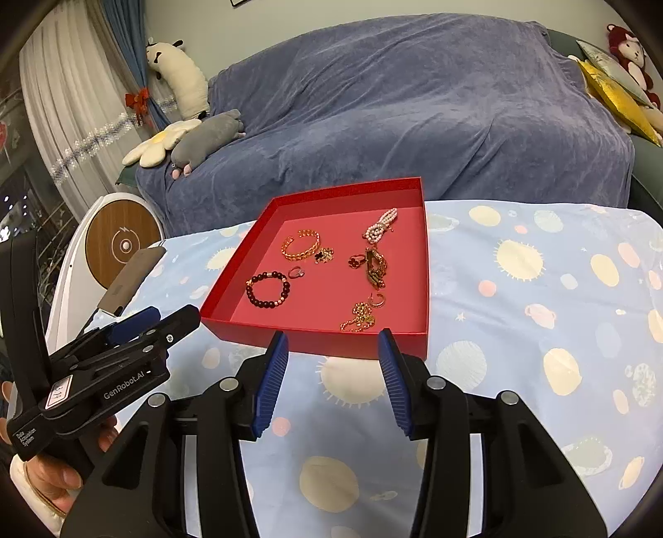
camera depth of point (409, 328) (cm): 23.1
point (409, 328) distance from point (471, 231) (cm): 16.6
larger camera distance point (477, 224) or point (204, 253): point (204, 253)
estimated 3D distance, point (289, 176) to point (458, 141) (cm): 56.5
